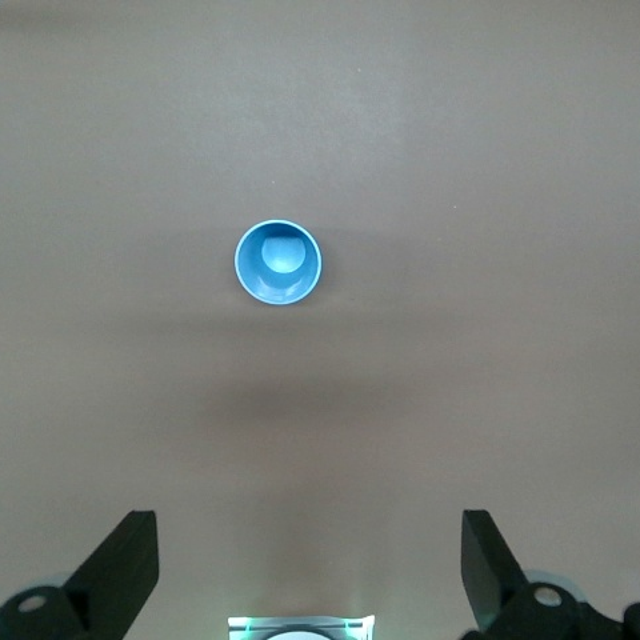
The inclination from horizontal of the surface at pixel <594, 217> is 0°.
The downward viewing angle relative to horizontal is 76°.
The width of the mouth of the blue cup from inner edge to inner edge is 0.077 metres.
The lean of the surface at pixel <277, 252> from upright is 87°.
